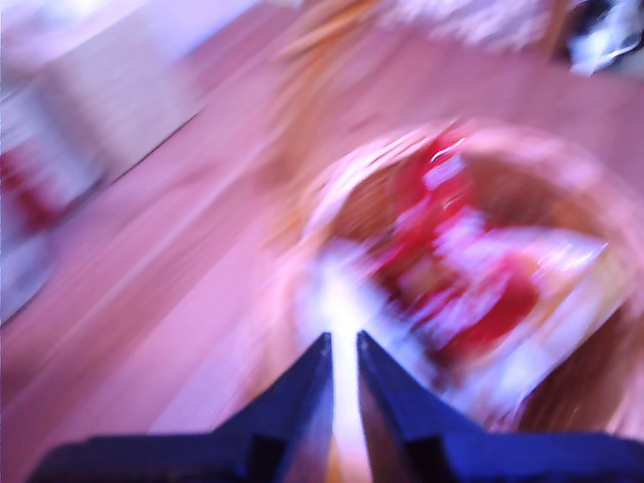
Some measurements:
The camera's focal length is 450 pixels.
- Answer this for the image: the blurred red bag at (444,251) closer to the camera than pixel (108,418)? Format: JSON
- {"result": true}
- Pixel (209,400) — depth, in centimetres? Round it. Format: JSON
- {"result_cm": 30}
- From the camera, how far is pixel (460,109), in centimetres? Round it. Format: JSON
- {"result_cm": 47}
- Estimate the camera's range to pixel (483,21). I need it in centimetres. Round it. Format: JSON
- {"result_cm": 55}
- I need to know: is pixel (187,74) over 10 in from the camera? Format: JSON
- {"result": true}
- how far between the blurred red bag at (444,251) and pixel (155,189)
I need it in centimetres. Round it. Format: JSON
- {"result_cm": 29}
